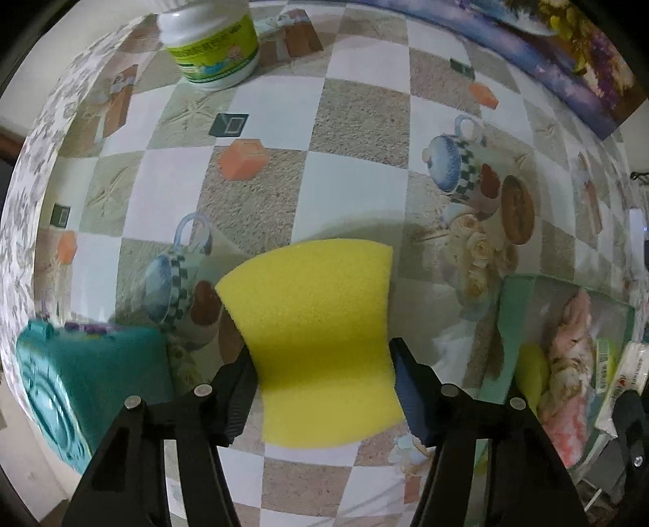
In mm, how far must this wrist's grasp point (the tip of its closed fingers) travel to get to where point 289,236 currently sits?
60

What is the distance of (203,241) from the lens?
0.432ft

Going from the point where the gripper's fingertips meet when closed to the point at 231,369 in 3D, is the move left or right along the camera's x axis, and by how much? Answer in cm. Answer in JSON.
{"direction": "left", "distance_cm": 3.6}

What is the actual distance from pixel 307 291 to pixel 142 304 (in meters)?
0.12

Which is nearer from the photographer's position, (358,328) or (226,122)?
(358,328)

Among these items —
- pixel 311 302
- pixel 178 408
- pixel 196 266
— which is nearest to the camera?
pixel 178 408

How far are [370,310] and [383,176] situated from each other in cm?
8.2

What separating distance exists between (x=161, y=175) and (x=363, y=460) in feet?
0.77

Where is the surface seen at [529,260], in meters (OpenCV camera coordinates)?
(0.152, -0.013, 0.136)

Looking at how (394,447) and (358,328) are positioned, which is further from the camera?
(394,447)

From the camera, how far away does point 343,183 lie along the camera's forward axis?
13.4cm

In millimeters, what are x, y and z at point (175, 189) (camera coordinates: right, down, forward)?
(-94, -57, 131)

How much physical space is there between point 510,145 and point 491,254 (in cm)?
10.0

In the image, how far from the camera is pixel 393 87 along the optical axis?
0.14 m

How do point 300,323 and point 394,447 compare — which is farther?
point 394,447

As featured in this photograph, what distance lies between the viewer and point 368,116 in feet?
0.44

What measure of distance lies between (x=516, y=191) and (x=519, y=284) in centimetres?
7.7

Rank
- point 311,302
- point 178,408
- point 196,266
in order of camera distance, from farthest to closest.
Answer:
point 196,266, point 311,302, point 178,408

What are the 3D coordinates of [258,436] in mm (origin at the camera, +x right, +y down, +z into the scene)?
(-41, 100, 131)

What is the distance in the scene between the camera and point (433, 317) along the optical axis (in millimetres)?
135

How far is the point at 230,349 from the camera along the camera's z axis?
0.432 ft

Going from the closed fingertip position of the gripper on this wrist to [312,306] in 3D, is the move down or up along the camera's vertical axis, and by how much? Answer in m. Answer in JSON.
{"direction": "up", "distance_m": 0.024}

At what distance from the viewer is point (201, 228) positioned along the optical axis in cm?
13.2

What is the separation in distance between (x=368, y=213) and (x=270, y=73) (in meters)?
0.13

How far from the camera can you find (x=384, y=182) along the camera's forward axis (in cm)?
13.4

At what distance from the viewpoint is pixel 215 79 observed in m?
0.12

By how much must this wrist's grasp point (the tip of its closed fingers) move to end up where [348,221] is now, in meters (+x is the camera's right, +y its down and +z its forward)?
(0.014, -0.066, 0.003)
